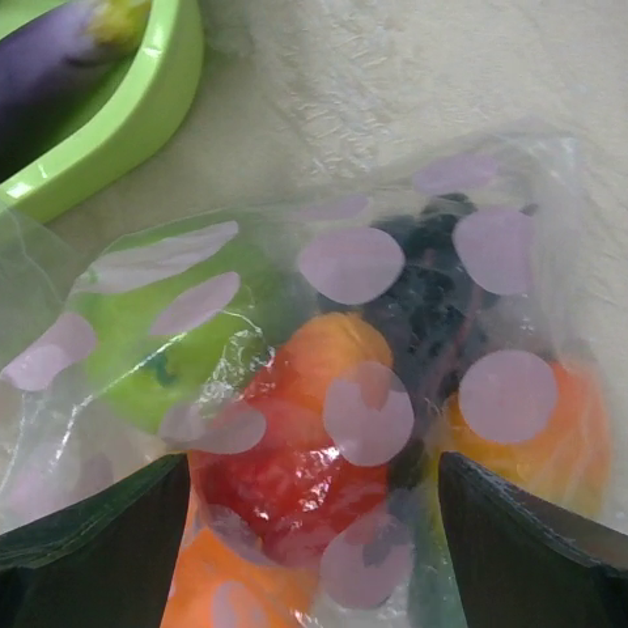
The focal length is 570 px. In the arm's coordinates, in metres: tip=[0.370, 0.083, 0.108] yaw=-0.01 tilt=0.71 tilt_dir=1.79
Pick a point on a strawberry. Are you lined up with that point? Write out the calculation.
Strawberry: at (296, 478)
Where the gripper would land, going straight down: (308, 461)
Offset right in the picture ≈ 0.000 m
Offset up in the picture ≈ 0.000 m
Picture right, in the arm's axes = (cos(yaw), sin(yaw)) = (cos(-0.01), sin(-0.01)) = (1.000, -0.010)
Picture up, in the arm's axes = (-sin(yaw), cos(yaw)) = (0.010, 1.000)
Move = offset right × picture right + offset up × picture up = 0.000 × (1.000, -0.010) + 0.000 × (0.010, 1.000) = (0.000, 0.000) m
Target = tip + move = (0.370, 0.083) + (0.000, 0.000) = (0.370, 0.083) m
Distance to move = √(0.000² + 0.000²) = 0.000 m
Lined up (within 0.02 m)? 0.000 < 0.02, so yes
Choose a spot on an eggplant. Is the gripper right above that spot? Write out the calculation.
Eggplant: at (1, 100)
Where the gripper would land, going straight down: (308, 461)
Offset right in the picture ≈ -0.134 m
Offset up in the picture ≈ 0.120 m
Picture right, in the arm's axes = (cos(yaw), sin(yaw)) = (cos(-0.01), sin(-0.01)) = (1.000, -0.010)
Picture up, in the arm's axes = (-sin(yaw), cos(yaw)) = (0.010, 1.000)
Move = offset right × picture right + offset up × picture up = -0.134 × (1.000, -0.010) + 0.120 × (0.010, 1.000) = (-0.133, 0.121) m
Target = tip + move = (0.370, 0.083) + (-0.133, 0.121) = (0.237, 0.204) m
Distance to move = √((-0.133)² + 0.121²) = 0.180 m
Lined up (within 0.02 m)? 0.180 ≥ 0.02, so no
